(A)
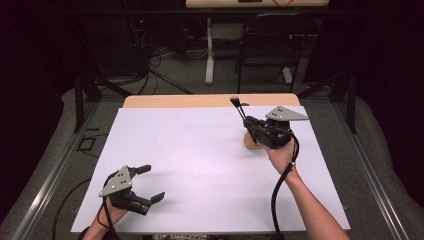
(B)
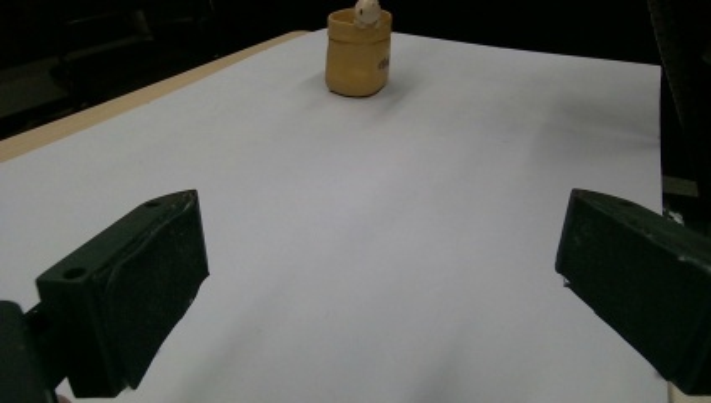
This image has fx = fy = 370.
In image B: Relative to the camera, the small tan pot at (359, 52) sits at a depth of 15.4 in.
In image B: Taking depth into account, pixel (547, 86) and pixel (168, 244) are 19.0 in apart.
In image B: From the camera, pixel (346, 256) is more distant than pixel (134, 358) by 6.5 in.
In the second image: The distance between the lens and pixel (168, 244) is 3.1 in.
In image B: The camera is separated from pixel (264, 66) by 20.1 in.
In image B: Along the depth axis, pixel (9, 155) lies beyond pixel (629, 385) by 8.0 in.
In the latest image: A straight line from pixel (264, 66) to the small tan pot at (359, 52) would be 7.1 in long.
